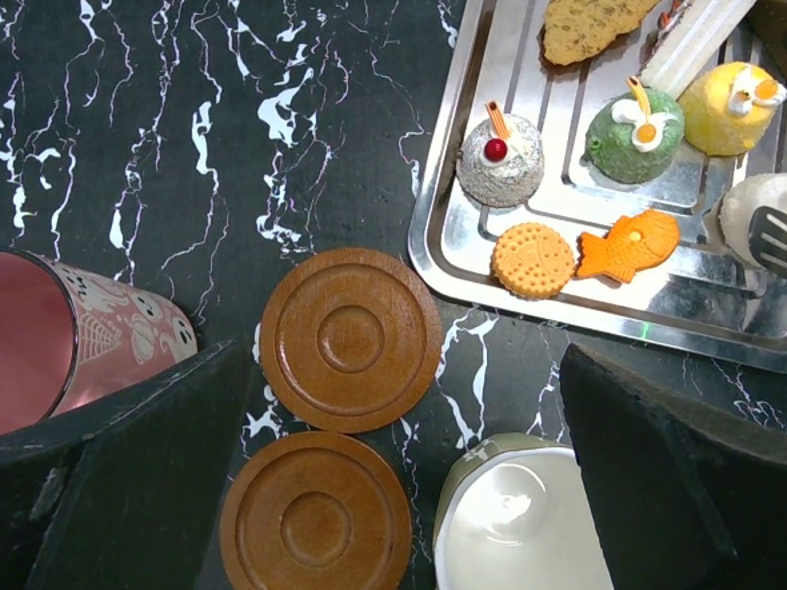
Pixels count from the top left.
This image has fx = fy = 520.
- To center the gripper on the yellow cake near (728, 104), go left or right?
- Hmm, right.
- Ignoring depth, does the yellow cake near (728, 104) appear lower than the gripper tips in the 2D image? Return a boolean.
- False.
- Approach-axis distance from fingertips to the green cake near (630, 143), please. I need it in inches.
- Something like 7.0 in.
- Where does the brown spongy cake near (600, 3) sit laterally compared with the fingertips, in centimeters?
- 12.2 cm to the right, roughly.
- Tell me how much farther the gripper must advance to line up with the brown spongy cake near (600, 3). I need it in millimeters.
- Looks like 269 mm.
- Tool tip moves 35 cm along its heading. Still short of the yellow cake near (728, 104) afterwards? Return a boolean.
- False
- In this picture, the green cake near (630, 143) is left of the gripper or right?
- Should be right.
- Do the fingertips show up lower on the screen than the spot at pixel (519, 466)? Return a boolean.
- False.
